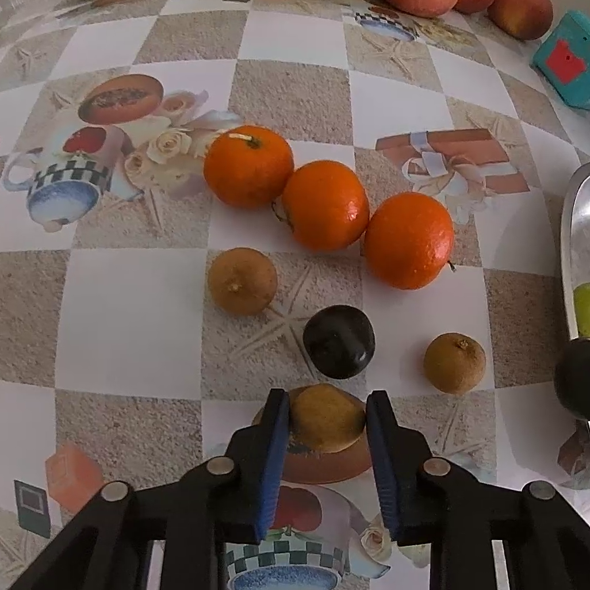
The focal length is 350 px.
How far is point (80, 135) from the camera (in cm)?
13.9
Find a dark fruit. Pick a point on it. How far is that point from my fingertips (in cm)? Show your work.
Where the fingertips would meet: at (322, 398), depth ≈ 13.1 cm
Dark fruit: at (338, 336), depth ≈ 12.4 cm
Forward = object depth - fingertip depth = 12.4 - 13.1 = -0.7 cm
Right of the fingertips ≈ 0.5 cm
Down from the fingertips ≈ -2.4 cm
Distance = √(forward² + right² + down²) = √((-0.7)² + 0.5² + (-2.4)²) = 2.5 cm
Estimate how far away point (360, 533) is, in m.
0.124
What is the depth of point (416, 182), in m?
0.170
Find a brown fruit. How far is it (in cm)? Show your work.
Location: (242, 276)
Edge pixels: (207, 281), (276, 281)
Size in the image = 276 - 207 = 69 px
True size ≈ 2.5 cm
Distance = focal length · true size / size in the image = 350 · 2.5 / 69 = 12.7 cm
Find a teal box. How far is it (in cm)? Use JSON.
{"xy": [577, 76], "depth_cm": 21.1}
